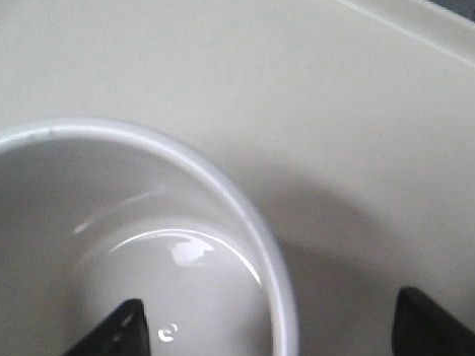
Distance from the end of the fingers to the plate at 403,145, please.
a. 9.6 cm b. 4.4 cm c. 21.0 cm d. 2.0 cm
a. 9.6 cm

